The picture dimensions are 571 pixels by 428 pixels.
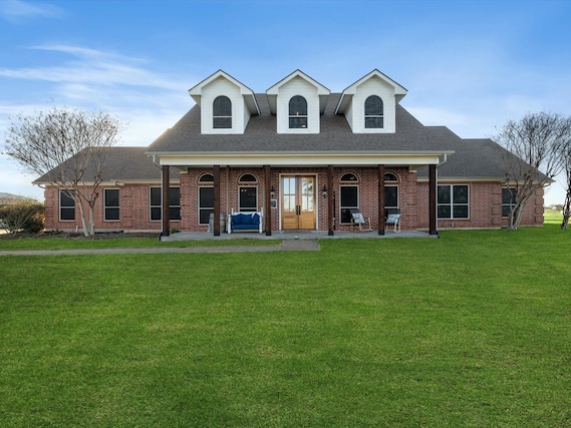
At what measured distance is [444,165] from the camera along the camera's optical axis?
22.0 m

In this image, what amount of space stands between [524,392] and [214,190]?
1465cm

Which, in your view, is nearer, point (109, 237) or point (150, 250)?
point (150, 250)

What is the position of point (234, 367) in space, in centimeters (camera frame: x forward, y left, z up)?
(414, 52, -158)

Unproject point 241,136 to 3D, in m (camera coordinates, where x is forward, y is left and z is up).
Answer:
(17.24, 1.88, 3.31)

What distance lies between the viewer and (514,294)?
285 inches

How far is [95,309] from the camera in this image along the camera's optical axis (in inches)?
260

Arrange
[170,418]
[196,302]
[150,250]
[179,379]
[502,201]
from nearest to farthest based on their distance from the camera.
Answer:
1. [170,418]
2. [179,379]
3. [196,302]
4. [150,250]
5. [502,201]

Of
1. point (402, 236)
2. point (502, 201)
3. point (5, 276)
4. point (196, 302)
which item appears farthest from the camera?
point (502, 201)

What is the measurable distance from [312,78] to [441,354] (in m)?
14.7

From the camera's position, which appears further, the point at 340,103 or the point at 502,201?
the point at 502,201

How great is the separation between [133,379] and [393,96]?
16.3 metres

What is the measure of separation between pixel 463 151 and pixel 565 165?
17.9ft

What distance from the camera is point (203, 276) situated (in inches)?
357

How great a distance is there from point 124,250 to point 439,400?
1208 cm

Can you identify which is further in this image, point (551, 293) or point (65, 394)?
point (551, 293)

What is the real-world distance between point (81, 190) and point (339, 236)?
15590 mm

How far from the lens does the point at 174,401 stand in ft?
11.4

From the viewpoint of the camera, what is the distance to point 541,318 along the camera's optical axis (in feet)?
18.9

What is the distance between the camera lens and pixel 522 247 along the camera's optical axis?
1340 centimetres

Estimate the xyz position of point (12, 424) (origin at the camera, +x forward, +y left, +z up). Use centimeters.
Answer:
(318, 212, -164)

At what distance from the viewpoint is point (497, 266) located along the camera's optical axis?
9.99 metres

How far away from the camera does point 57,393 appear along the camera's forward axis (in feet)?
12.0
